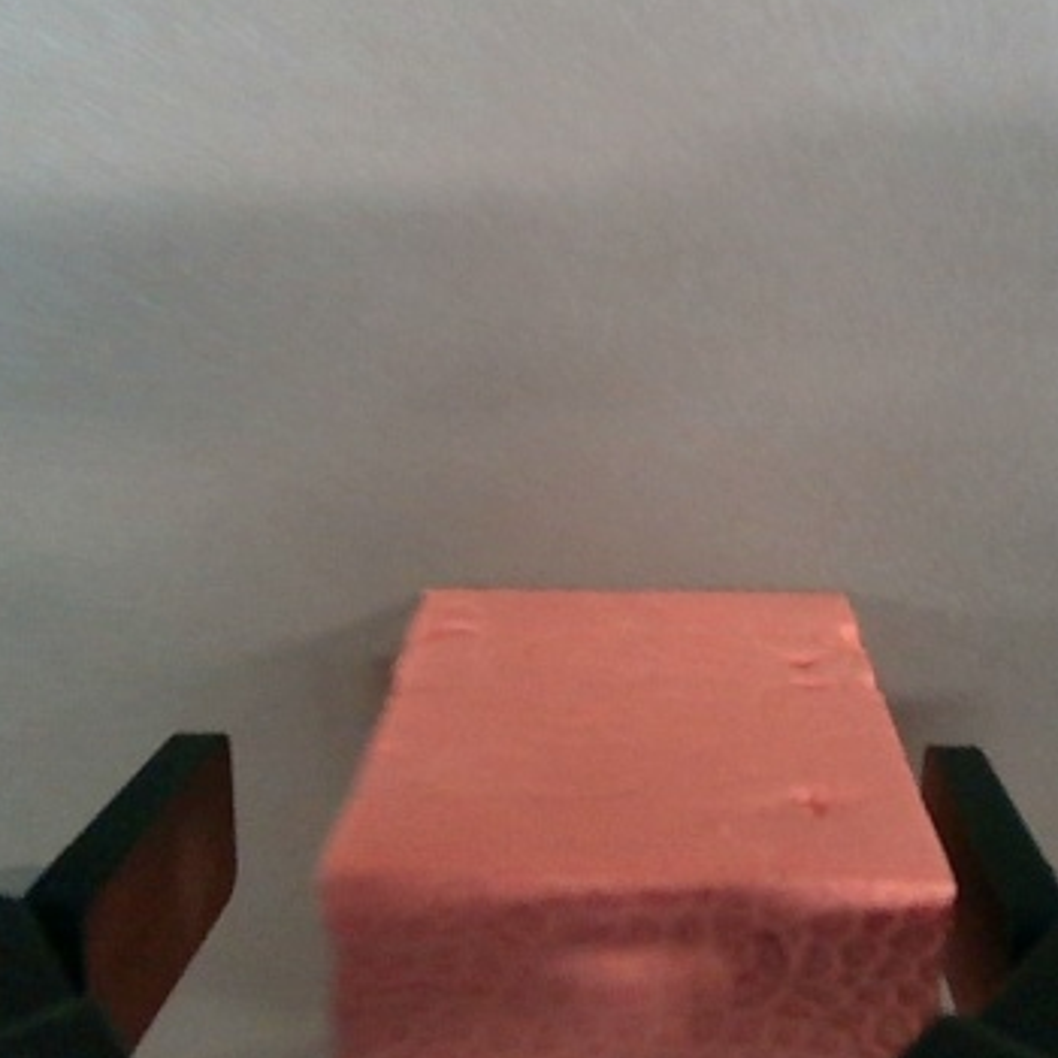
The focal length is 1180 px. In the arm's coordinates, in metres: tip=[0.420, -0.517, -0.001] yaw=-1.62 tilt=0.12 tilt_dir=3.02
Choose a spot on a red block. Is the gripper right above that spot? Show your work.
Red block: pixel (639, 820)
Where the gripper would land: (583, 773)
Gap right in the image ≈ 0.010 m
Gap up in the image ≈ 0.025 m (measured in the arm's xy plane; from this camera angle, the point appears below the landing spot)
Image right, in the arm's axes = (cos(yaw), sin(yaw)) = (cos(-1.62), sin(-1.62)) = (-0.049, -0.999)
Image up, in the arm's axes = (-sin(yaw), cos(yaw)) = (0.999, -0.049)
Move = gap right × image right + gap up × image up = 0.010 × (-0.049, -0.999) + 0.025 × (0.999, -0.049) = (0.024, -0.011) m
Goal = tip + move = (0.420, -0.517) + (0.024, -0.011) = (0.444, -0.528) m
Distance to move = √(0.024² + (-0.011)²) = 0.026 m
Lined up (within 0.02 m)? 0.026 ≥ 0.02, so no
